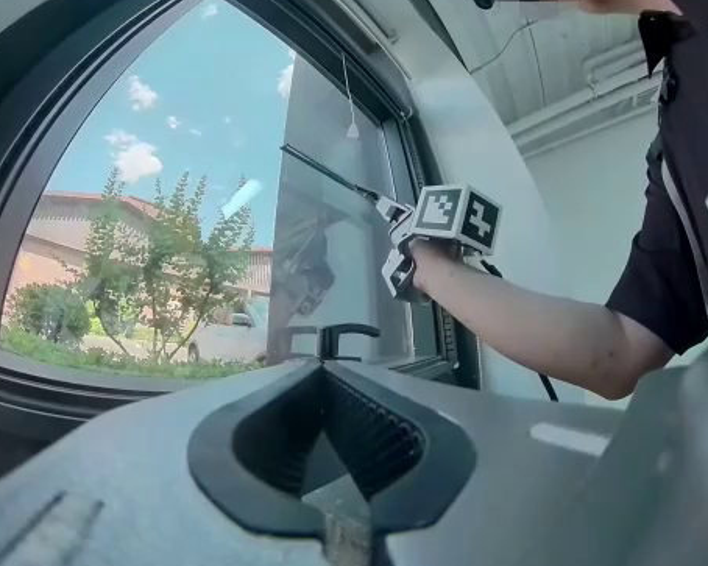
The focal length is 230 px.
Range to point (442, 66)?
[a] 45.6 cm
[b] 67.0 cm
b
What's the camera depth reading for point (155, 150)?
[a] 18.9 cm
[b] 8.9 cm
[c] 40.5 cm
a
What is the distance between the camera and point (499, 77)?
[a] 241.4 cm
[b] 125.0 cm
b
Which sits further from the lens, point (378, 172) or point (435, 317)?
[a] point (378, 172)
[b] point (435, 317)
a
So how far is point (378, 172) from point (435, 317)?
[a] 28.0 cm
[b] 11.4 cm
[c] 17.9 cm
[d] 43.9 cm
d
